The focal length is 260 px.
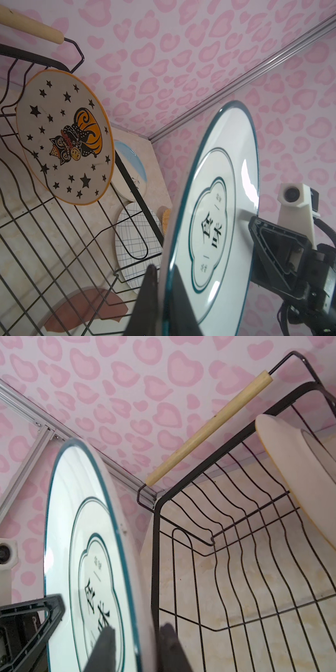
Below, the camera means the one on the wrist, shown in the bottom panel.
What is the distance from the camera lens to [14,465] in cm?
65.0

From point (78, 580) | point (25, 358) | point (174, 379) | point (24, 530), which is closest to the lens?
point (78, 580)

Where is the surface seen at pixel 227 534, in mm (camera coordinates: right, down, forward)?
(118, 57, 562)

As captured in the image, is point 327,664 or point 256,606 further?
point 256,606

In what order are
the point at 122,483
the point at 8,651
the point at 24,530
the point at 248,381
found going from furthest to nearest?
the point at 122,483
the point at 24,530
the point at 248,381
the point at 8,651

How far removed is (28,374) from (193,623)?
0.661 m

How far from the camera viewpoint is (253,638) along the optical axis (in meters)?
0.425

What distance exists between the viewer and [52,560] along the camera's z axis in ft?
0.730

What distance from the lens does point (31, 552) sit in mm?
649

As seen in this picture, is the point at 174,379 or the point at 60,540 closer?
the point at 60,540

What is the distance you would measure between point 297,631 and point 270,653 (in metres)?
0.047

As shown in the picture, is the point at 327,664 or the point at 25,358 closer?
the point at 327,664

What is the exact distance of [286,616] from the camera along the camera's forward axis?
40.6 centimetres

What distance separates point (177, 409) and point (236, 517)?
25.5cm

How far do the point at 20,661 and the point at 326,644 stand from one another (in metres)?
0.353

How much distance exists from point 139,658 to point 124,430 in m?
0.667

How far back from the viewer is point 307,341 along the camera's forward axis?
41.5 centimetres

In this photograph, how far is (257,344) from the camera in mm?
434

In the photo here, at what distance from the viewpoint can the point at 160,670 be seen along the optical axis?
0.071 m

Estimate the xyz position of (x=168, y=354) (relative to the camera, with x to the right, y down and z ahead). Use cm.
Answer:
(-0.2, -26.5, 48.2)

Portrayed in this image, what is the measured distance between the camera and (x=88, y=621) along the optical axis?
17.5 centimetres

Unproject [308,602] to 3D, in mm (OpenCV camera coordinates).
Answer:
(187, 125, 389)

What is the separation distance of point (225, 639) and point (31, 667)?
12.88 inches
